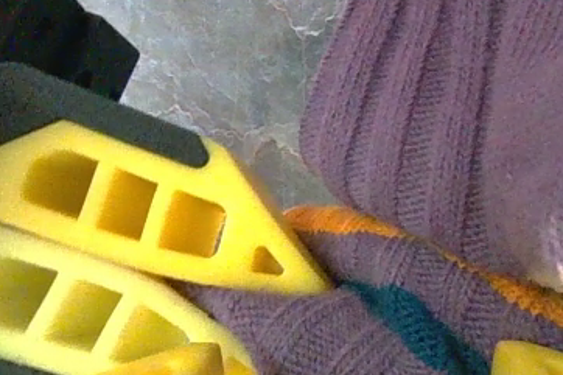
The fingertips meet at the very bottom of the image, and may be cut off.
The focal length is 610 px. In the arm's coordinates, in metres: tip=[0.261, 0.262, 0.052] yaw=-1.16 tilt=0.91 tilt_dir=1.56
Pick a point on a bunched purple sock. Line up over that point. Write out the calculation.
Bunched purple sock: at (538, 8)
Spot straight below the gripper: (360, 371)
Offset right in the image ≈ 0.012 m
Offset up in the image ≈ 0.056 m
Image right, in the arm's axes = (cos(yaw), sin(yaw)) = (cos(-1.16), sin(-1.16)) = (0.399, -0.917)
Image up, in the arm's axes = (-sin(yaw), cos(yaw)) = (0.917, 0.399)
Move = offset right · image right + offset up · image up = 0.012 · (0.399, -0.917) + 0.056 · (0.917, 0.399) = (0.056, 0.011) m
Goal = tip + move = (0.261, 0.262) + (0.056, 0.011) = (0.317, 0.273) m
Distance to move = √(0.056² + 0.011²) = 0.057 m
Lined up before moving (within 0.02 m)? 0.057 ≥ 0.02, so no
